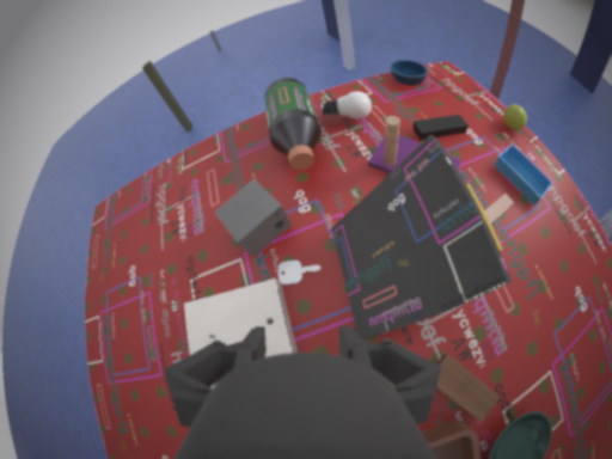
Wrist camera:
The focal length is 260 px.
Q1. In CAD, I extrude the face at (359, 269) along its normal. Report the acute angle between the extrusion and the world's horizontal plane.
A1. Around 41 deg.

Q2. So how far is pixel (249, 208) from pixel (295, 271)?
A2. Around 86 mm.

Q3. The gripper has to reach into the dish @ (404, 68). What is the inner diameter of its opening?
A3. Around 63 mm.

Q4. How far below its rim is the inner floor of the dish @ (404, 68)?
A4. Around 18 mm.

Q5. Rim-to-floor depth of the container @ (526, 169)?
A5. Around 18 mm.

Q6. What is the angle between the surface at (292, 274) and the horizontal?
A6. Around 0 deg.

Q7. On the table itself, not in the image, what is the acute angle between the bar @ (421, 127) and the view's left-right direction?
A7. Around 10 deg.

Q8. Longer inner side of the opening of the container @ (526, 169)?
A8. Around 80 mm.

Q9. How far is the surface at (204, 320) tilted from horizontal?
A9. Around 0 deg.

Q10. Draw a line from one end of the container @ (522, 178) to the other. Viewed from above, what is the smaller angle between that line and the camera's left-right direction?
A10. Around 59 deg.

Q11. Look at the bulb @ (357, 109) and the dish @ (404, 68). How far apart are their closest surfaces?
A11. Around 102 mm.

